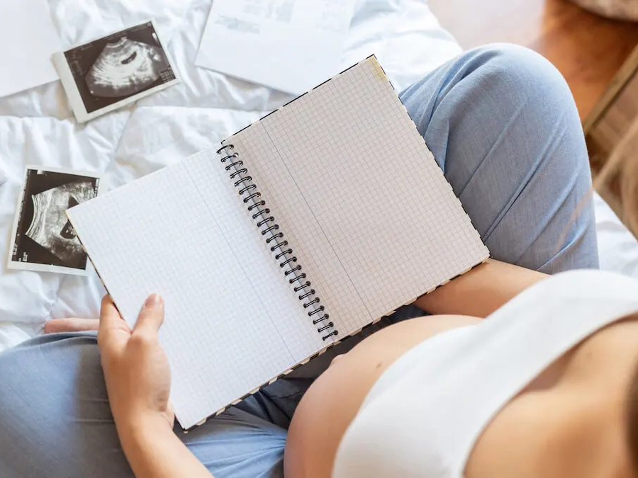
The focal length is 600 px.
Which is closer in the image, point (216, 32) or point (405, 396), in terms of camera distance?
point (405, 396)

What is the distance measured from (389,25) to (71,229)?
67 cm

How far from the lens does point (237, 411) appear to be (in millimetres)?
774

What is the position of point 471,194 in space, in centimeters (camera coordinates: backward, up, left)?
(-78, 6, -19)

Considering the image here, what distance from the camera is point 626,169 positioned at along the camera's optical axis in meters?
0.51

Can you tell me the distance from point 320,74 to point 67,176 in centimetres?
47

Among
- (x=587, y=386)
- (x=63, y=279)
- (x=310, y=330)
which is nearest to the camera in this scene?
(x=587, y=386)

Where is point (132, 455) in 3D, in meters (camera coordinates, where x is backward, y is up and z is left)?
(-0.65, -0.24, 0.20)

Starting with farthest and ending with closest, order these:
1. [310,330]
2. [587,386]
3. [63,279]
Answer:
[63,279] > [310,330] > [587,386]

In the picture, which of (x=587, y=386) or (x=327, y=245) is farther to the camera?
(x=327, y=245)

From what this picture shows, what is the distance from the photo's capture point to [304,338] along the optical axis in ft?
2.44

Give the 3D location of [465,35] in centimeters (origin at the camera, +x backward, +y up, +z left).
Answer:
(-152, 51, -36)

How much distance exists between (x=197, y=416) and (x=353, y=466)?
0.84ft

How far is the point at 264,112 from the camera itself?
1055mm

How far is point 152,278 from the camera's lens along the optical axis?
73 cm

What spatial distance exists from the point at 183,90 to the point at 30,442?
61 centimetres

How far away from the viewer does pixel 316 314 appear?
0.75 meters

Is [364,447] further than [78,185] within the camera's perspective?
No

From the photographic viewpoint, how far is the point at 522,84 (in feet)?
2.50

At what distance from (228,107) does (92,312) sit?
416 mm

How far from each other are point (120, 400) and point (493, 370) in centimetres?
41

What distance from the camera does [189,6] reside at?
1093 mm

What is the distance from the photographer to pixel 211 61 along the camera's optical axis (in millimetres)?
1052
